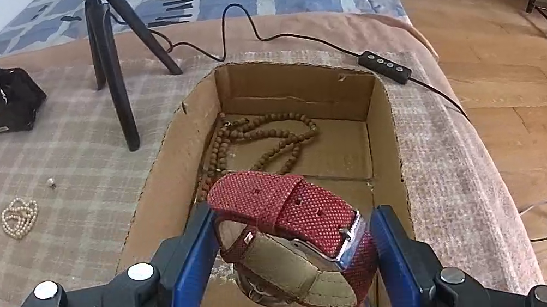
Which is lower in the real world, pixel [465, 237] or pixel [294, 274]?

pixel [465, 237]

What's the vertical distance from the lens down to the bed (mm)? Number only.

242

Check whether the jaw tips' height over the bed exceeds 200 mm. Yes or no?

no

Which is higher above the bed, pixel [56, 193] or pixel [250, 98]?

pixel [250, 98]

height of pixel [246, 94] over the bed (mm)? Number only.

28

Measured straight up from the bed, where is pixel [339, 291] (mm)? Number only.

139

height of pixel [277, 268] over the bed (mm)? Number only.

142

